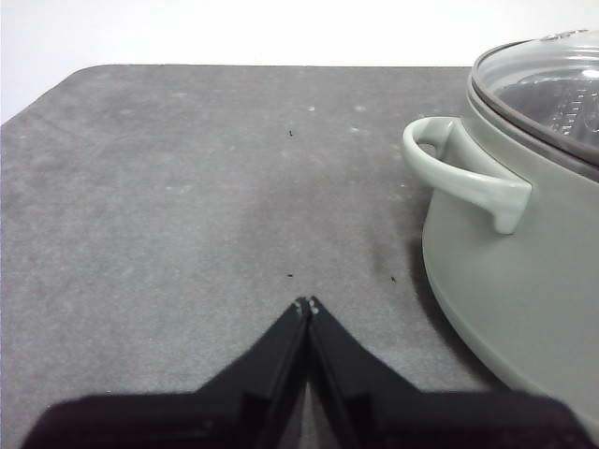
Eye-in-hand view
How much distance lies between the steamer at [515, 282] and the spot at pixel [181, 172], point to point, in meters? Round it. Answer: Approximately 0.33m.
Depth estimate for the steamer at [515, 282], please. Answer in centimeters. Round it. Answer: About 19cm.
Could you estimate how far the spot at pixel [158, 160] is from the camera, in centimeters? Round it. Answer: Looks like 44cm.
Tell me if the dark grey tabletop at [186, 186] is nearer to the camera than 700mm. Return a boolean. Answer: True
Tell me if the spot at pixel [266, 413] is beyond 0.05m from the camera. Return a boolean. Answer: True
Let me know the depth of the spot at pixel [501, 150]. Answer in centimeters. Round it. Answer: 18cm.
